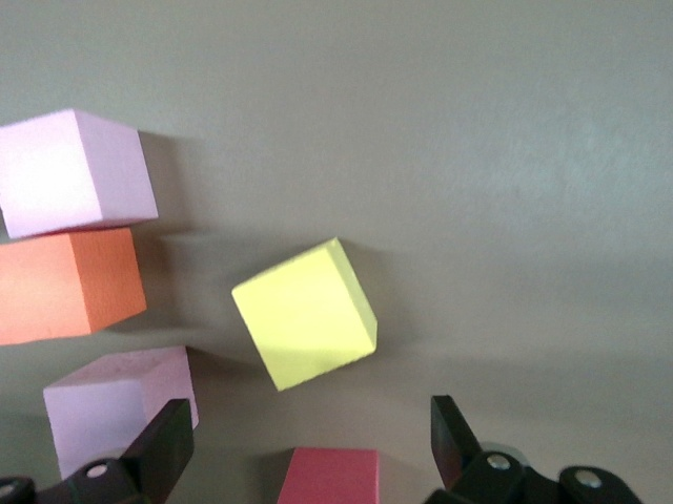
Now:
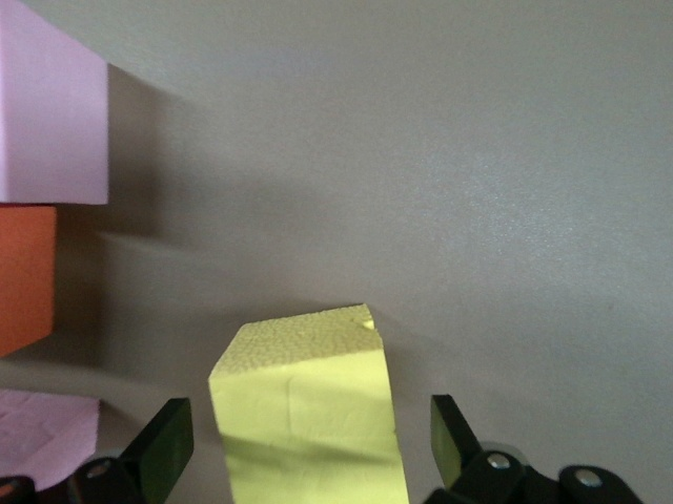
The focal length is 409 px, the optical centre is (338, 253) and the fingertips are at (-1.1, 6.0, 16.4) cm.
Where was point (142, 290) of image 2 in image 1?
[193, 267]
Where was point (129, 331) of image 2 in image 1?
[192, 296]
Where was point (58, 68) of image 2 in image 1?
[111, 142]
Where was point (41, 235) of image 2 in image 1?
[125, 247]
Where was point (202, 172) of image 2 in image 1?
[209, 180]
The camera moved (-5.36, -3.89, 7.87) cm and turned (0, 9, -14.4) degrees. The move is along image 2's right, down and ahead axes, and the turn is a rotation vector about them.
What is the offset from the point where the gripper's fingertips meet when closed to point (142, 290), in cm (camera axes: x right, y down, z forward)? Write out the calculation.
In image 1: (193, 267)
Lens distortion: small
Without the rotation = (193, 267) rotated by (0, -9, 14.4) degrees = (118, 220)
Disparity in y = 220 - 290 = -70 px
Pixels from centre = 220 - 253 = -33 px
Depth = (focal length * move down - pixels from centre * move ahead) / disparity = (409 * (-3.89) - (-33) * 7.87) / (-70) = (-1591.01 - (-259.71)) / (-70) = -1331.3 / (-70) = 19.0 cm
Right of the camera = (x - centre x) * depth / focal length = (142 - 338) * 19.0 / 409 = -9.1 cm
Down from the camera = (y - centre y) * depth / focal length = (290 - 253) * 19.0 / 409 = 1.7 cm
From the fingertips = (right, down, depth) - fingertips = (-9.1, 1.7, 19.0) - (-1.1, 6.0, 16.4) = (-8.0, -4.3, 2.6) cm
Between the fingers? no
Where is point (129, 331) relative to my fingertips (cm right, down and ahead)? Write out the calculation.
In image 1: (192, 296)
Lens distortion: small
Without the rotation = (192, 296) rotated by (0, -9, 14.4) degrees = (108, 250)
Disparity in y = 250 - 331 = -81 px
Pixels from centre = 250 - 253 = -3 px
Depth = (focal length * move down - pixels from centre * move ahead) / disparity = (409 * (-3.89) - (-3) * 7.87) / (-81) = (-1591.01 - (-23.61)) / (-81) = -1567.4 / (-81) = 19.4 cm
Right of the camera = (x - centre x) * depth / focal length = (129 - 338) * 19.4 / 409 = -9.9 cm
Down from the camera = (y - centre y) * depth / focal length = (331 - 253) * 19.4 / 409 = 3.7 cm
From the fingertips = (right, down, depth) - fingertips = (-9.9, 3.7, 19.4) - (-1.1, 6.0, 16.4) = (-8.8, -2.3, 3.0) cm
Between the fingers? no
